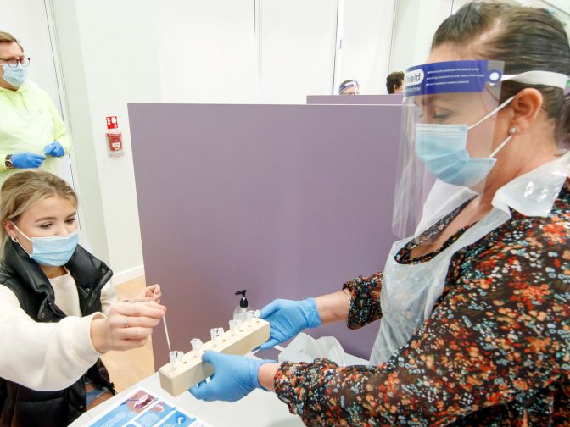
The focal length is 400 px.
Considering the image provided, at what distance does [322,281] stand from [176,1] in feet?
8.58

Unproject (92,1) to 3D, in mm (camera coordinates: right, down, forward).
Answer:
(-1159, -1274, 2537)

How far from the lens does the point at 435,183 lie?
90cm

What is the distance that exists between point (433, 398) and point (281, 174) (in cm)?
81

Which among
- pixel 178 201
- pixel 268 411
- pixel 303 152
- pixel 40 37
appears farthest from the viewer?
pixel 40 37

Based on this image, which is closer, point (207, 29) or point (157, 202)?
point (157, 202)

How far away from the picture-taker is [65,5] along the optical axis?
8.29ft

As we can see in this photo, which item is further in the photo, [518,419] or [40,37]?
[40,37]

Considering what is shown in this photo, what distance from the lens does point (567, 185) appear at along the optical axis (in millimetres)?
598

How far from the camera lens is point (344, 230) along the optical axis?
1162mm

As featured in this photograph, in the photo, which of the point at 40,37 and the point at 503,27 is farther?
the point at 40,37

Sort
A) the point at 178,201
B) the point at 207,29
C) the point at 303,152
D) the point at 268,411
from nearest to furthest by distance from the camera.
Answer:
1. the point at 268,411
2. the point at 303,152
3. the point at 178,201
4. the point at 207,29

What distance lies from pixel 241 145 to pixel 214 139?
11 centimetres

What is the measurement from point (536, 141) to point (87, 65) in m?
2.64

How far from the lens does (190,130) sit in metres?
1.34

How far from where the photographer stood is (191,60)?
3.20 metres

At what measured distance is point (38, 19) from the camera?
259cm

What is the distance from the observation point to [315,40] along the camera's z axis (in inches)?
164

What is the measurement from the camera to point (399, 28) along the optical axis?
5.11 m

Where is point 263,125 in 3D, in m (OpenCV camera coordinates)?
(-0.06, -0.26, 1.21)

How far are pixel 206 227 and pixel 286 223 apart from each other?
1.05ft

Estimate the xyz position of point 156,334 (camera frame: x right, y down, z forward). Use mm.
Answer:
(-547, 517, 1691)

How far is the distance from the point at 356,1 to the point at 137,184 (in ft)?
12.5
